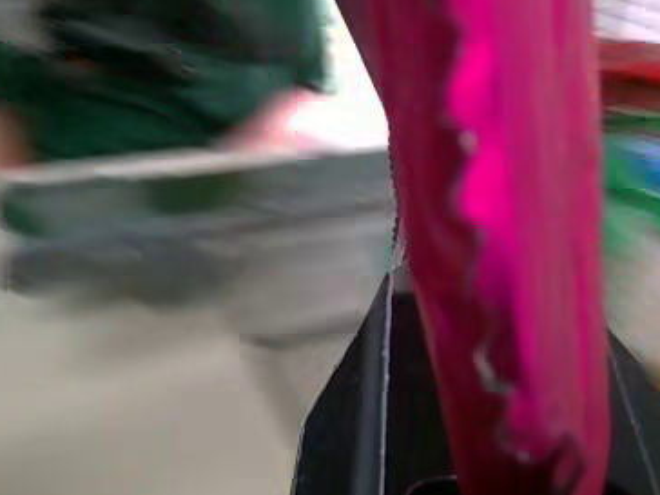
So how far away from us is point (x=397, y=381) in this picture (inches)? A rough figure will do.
~3 inches

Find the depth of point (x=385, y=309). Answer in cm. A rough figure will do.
~8 centimeters

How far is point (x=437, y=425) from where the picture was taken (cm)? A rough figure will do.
~6 centimeters

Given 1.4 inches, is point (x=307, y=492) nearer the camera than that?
Nope

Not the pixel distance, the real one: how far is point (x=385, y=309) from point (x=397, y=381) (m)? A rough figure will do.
~0.01 meters

